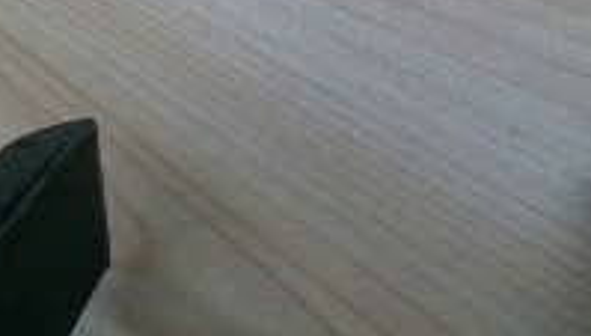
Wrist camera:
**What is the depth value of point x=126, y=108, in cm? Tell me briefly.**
Measured from the camera, point x=126, y=108 is 11.6 centimetres away.

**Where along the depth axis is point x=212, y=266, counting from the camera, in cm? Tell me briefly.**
Relative to the camera, point x=212, y=266 sits at a depth of 10.6 centimetres.

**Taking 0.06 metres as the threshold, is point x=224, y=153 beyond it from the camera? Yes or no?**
yes

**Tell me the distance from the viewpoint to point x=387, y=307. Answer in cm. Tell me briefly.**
The depth of point x=387, y=307 is 10.2 centimetres.

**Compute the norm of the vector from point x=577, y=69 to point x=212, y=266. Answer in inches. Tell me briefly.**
distance from point x=577, y=69 to point x=212, y=266 is roughly 2.8 inches

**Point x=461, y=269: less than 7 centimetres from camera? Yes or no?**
no

